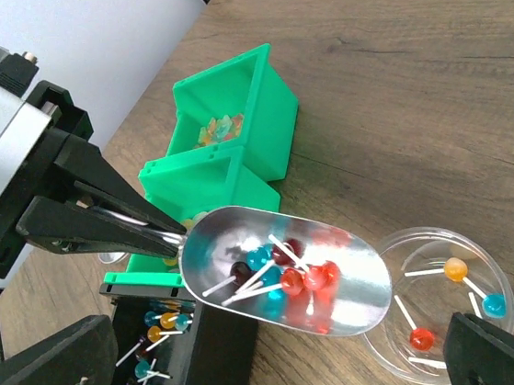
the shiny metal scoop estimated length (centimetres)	12
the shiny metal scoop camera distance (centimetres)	22
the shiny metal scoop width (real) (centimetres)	6
